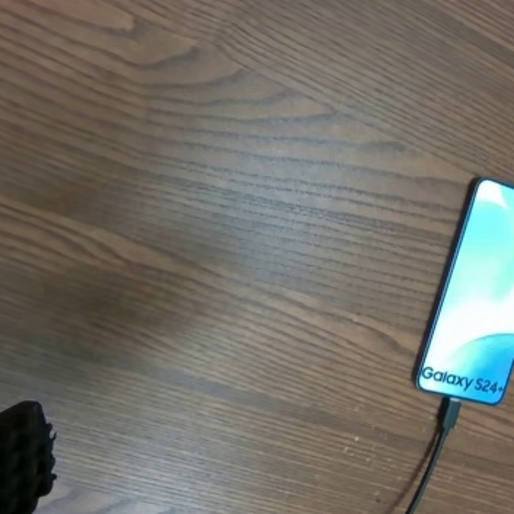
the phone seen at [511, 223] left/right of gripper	right
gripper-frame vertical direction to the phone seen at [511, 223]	down
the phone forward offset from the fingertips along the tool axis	10 inches
